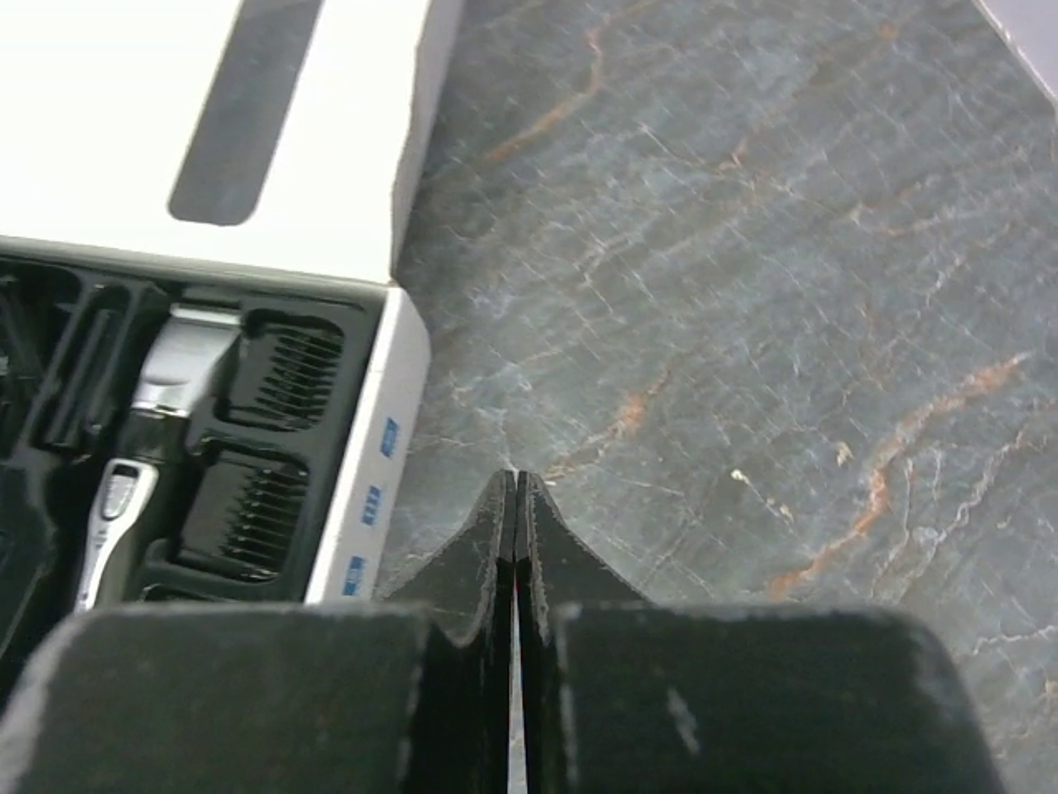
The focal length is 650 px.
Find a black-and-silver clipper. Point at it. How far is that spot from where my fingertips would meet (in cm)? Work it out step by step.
Where the fingertips would meet: at (517, 489), depth: about 14.9 cm
Black-and-silver clipper: at (141, 495), depth: about 26.4 cm
Forward = object depth - fingertip depth = 26.4 - 14.9 = 11.5 cm
Right of the fingertips: about -15.7 cm
Down from the fingertips: about 1.9 cm
Distance = sqrt(forward^2 + right^2 + down^2) = sqrt(11.5^2 + (-15.7)^2 + 1.9^2) = 19.6 cm
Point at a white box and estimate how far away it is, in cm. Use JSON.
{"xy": [309, 131], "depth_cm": 30.1}
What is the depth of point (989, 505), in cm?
27.7
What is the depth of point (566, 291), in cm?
33.1
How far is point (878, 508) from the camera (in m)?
0.282
